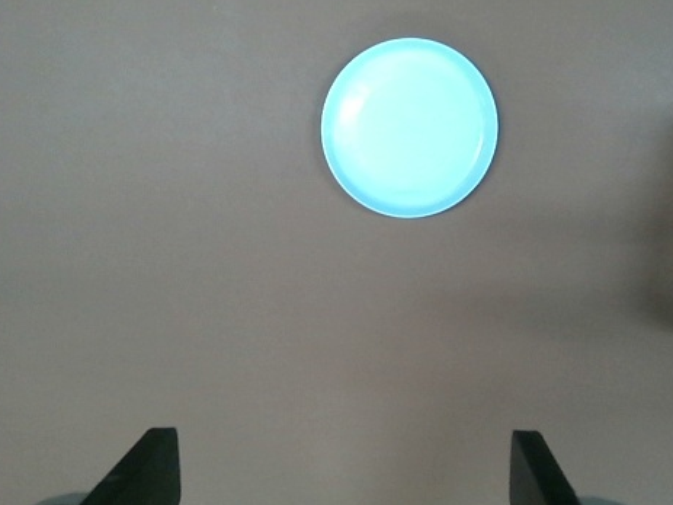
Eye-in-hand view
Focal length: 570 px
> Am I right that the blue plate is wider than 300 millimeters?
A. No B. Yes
A
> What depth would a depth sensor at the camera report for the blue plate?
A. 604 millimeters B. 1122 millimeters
A
